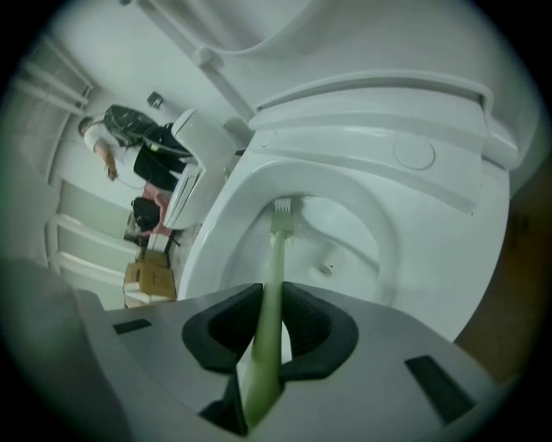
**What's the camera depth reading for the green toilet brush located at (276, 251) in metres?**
0.139 meters.

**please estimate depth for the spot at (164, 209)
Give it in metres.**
1.338 meters.

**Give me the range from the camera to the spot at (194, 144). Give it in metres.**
0.520 meters.

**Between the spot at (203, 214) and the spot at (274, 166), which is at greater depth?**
The spot at (203, 214).

